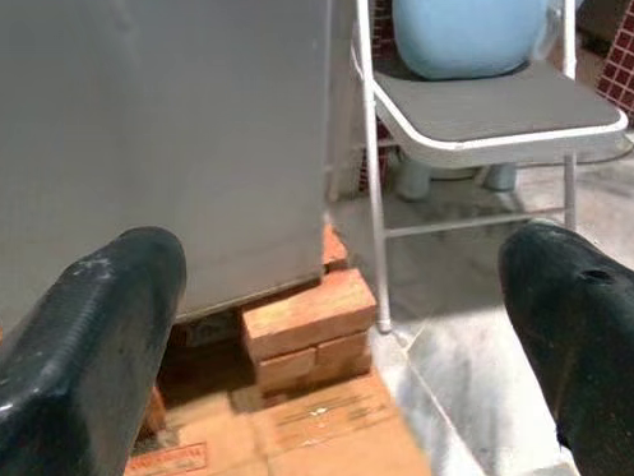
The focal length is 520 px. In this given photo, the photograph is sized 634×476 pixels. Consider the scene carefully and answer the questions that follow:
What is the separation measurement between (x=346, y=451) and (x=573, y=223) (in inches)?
25.03

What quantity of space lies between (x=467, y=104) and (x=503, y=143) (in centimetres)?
12.2

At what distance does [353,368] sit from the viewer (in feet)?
3.012

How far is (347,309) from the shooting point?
81.9cm

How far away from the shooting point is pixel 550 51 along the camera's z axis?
1023 mm

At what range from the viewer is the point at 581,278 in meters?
0.077

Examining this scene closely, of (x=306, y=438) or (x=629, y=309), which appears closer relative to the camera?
(x=629, y=309)

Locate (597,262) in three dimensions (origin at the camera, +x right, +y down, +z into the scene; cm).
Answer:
(4.3, 0.4, 8.0)

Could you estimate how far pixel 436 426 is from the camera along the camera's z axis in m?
0.880

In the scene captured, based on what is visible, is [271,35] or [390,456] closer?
[271,35]

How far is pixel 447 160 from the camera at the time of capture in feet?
2.585

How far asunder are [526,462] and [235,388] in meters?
0.491

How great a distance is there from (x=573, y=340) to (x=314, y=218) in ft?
2.241

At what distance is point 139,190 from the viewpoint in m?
0.602

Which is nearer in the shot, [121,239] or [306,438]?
[121,239]

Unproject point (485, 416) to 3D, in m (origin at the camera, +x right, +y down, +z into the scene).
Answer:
(0.285, 0.303, 0.894)

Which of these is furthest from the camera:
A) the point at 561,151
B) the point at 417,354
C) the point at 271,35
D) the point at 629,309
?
the point at 417,354

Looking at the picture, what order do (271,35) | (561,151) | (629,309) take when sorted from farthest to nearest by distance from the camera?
(561,151) → (271,35) → (629,309)

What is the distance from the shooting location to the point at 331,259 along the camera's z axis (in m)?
0.880

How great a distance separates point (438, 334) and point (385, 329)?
0.335ft

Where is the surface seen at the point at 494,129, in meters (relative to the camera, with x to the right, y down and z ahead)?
(0.276, -0.170, 0.810)

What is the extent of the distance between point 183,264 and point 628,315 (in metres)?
0.075

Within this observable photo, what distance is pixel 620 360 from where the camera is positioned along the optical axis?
0.220ft
